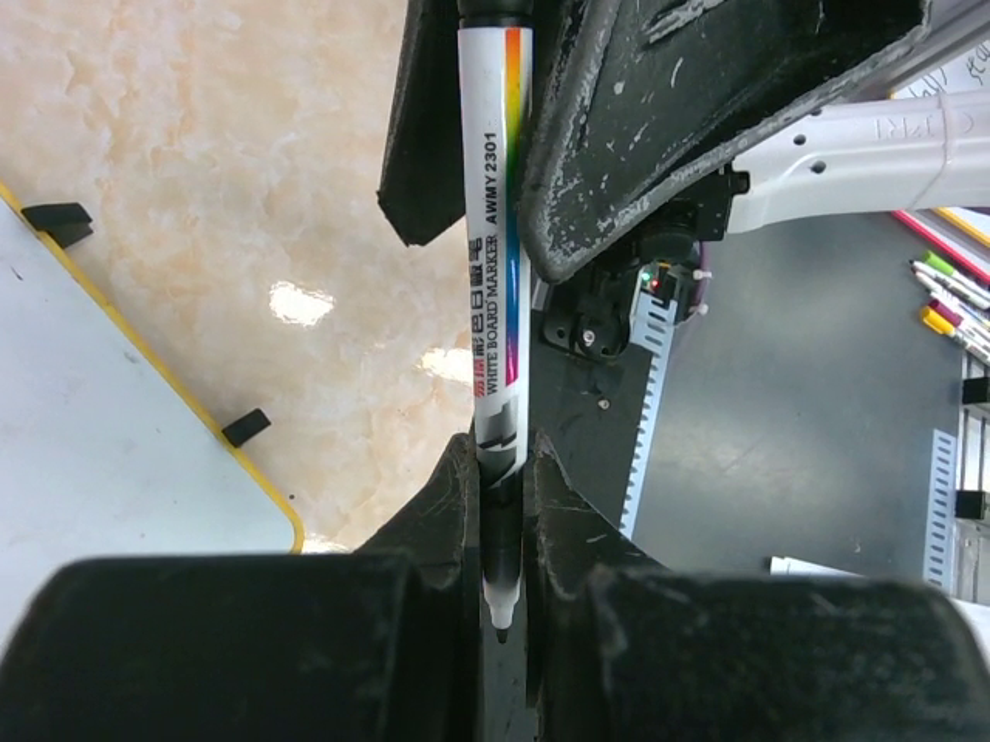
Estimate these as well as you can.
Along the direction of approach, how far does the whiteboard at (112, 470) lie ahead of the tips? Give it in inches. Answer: Still 3 in.
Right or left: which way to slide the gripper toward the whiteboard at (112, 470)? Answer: That's left.
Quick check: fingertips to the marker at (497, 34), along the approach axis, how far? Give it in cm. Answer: 1 cm along the approach axis.
